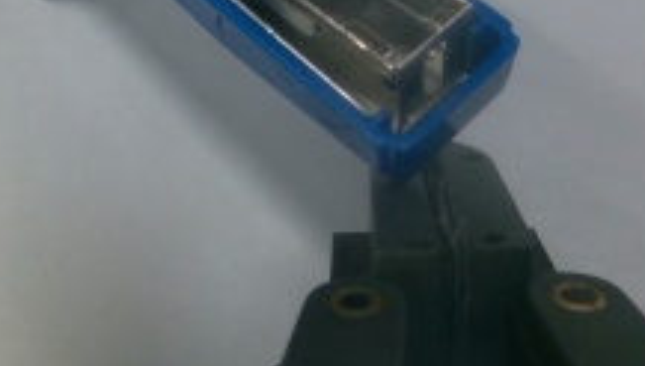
1. Not the pixel distance, the real one: how far is point 503,224 from point 560,287 in cm?
1.0 cm.
2. how far point 236,75 from point 4,224
I need it in cm.
4.9 cm.
3. How far is point 236,75 from where the picture was taken in cm?
12.4 cm.
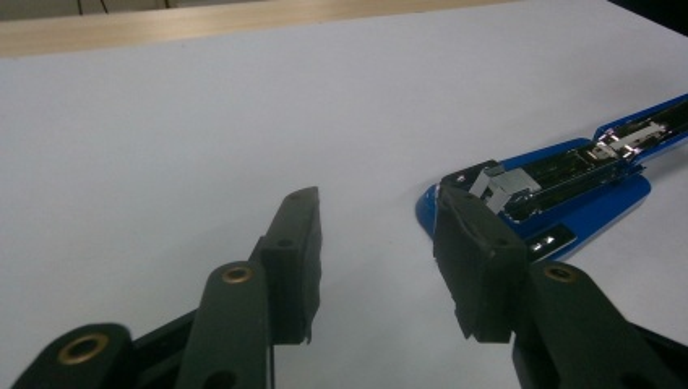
4. Not the pixel distance, the real one: how far is point 490,132 from point 424,203 in cm?
9.0 cm.
5. how far point 317,148 from point 172,41
I need it in cm.
13.6 cm.
6. How far is point 172,41 from where the picture was taken in cm?
23.6 cm.
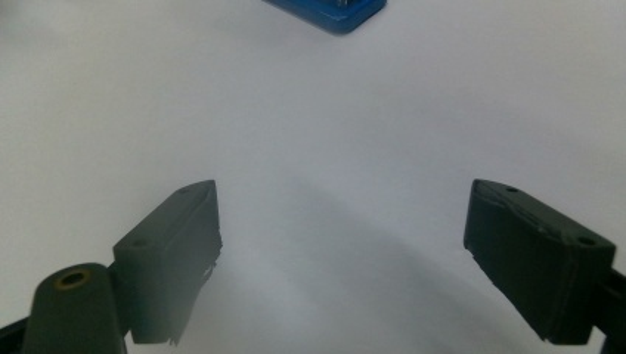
7. Not the pixel distance, the real one: how far is point 265,49 from point 360,322 in cm?
17.2 cm.
8. how far point 414,297 from point 417,204
I need it in cm.
4.0 cm.
9. How far is point 414,297 from where the picture was taken in cm?
12.7 cm.
